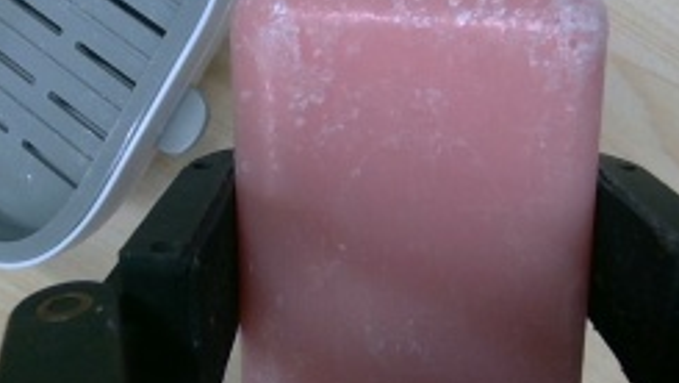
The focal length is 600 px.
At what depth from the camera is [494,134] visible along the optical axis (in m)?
0.079

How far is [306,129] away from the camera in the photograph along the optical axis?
80 mm

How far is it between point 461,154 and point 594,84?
0.020 metres

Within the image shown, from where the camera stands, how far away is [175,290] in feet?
0.233

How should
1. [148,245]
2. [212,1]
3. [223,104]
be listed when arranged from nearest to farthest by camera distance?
[148,245] → [212,1] → [223,104]

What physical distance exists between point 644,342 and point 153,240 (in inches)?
2.47

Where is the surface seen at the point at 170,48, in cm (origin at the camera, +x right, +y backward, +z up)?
(-4.1, -14.4, 3.4)

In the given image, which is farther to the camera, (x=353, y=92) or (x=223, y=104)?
(x=223, y=104)

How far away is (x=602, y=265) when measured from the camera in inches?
3.39

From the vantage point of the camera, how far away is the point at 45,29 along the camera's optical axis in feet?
0.554

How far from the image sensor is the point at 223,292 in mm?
83

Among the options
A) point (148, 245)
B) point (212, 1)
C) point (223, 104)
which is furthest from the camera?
point (223, 104)

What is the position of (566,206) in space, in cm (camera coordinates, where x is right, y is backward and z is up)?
(3.1, -8.2, -0.2)

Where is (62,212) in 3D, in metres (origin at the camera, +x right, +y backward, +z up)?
(-0.070, -0.155, -0.005)

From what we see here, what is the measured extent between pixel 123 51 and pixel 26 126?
37mm

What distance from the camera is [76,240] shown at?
158mm

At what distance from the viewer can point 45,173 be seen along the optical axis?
0.171 metres

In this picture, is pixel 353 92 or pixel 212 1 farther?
pixel 212 1

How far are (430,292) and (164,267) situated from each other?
3.6 centimetres

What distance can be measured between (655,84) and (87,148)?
0.593ft

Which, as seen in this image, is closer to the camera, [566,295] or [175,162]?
[566,295]

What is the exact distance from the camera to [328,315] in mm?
87

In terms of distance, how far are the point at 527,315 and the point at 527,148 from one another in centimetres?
2.4
